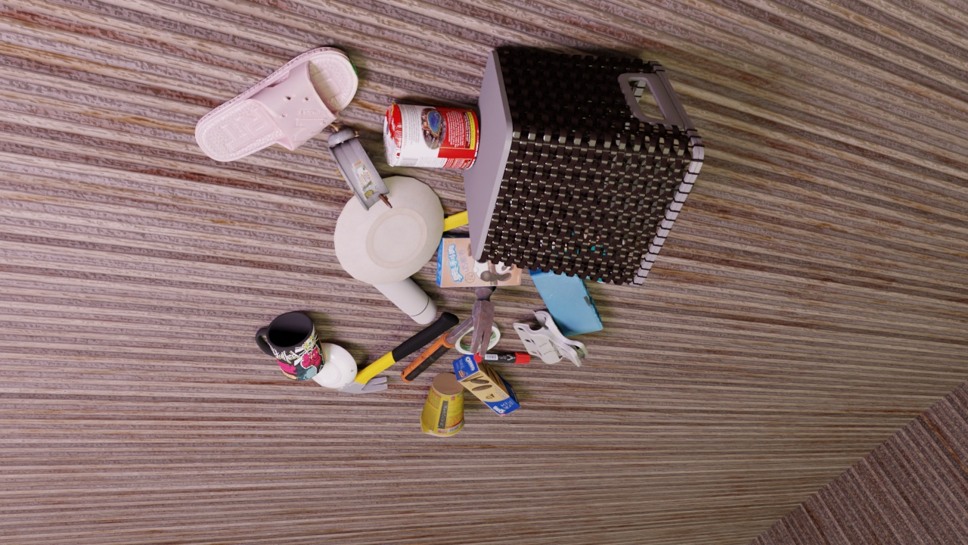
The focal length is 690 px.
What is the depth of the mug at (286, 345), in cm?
124.2
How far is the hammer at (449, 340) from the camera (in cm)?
132.0
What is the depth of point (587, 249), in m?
1.169
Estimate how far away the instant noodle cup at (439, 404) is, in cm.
149.5
